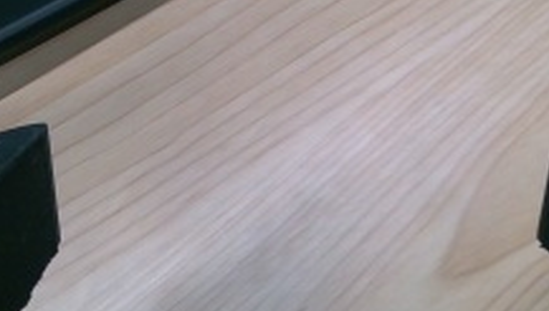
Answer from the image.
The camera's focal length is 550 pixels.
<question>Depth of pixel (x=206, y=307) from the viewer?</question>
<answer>I'd estimate 0.112 metres.</answer>
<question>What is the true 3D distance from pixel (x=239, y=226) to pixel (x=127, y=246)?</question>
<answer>Just about 0.024 metres.</answer>
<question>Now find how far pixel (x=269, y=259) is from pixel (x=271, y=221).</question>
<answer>Looks like 0.008 metres.</answer>
